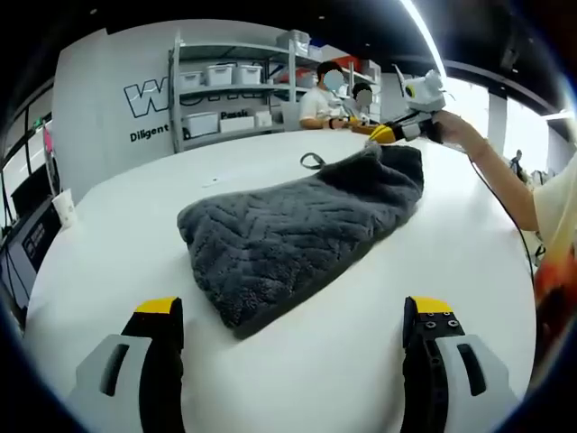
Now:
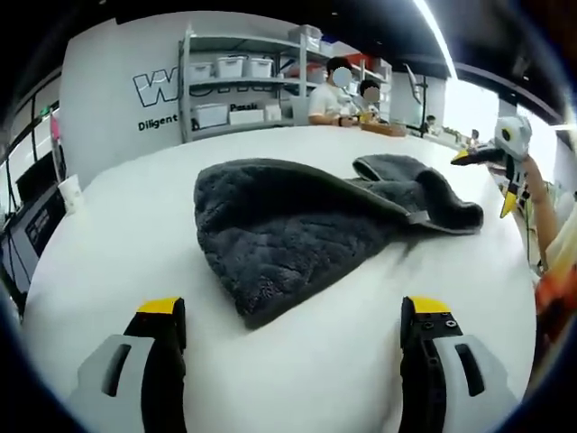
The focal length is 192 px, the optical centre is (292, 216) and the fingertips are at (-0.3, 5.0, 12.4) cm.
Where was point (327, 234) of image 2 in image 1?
[307, 242]
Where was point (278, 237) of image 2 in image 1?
[258, 250]
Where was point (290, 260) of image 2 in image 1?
[271, 270]
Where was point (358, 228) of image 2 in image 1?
[339, 231]
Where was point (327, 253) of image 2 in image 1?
[308, 260]
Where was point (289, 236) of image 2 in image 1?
[269, 247]
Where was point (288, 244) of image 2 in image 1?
[268, 254]
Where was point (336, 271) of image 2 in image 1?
[321, 276]
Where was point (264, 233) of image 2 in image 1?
[246, 248]
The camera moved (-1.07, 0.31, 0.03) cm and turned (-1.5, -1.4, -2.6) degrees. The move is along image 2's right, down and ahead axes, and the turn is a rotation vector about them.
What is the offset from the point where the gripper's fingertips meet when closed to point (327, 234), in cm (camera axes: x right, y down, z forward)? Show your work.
Same point in image 1: (307, 242)
Lens distortion: too large to triangulate
Estimated depth ≈ 15.3 cm
Right of the camera = (x - centre x) * depth / focal length = (327 - 292) * 15.3 / 192 = 2.8 cm
Down from the camera = (y - centre y) * depth / focal length = (234 - 216) * 15.3 / 192 = 1.4 cm
Offset = (right, down, depth) - fingertips = (2.8, 1.4, 15.3) - (-0.3, 5.0, 12.4) = (3.1, -3.6, 2.9) cm
Between the fingers? no
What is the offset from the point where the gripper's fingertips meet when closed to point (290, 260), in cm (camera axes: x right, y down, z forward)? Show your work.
Same point in image 1: (271, 270)
Lens distortion: too large to triangulate
Estimated depth ≈ 13.1 cm
Right of the camera = (x - centre x) * depth / focal length = (290 - 292) * 13.1 / 192 = -0.1 cm
Down from the camera = (y - centre y) * depth / focal length = (260 - 216) * 13.1 / 192 = 3.0 cm
Offset = (right, down, depth) - fingertips = (-0.1, 3.0, 13.1) - (-0.3, 5.0, 12.4) = (0.2, -2.0, 0.7) cm
Between the fingers? no
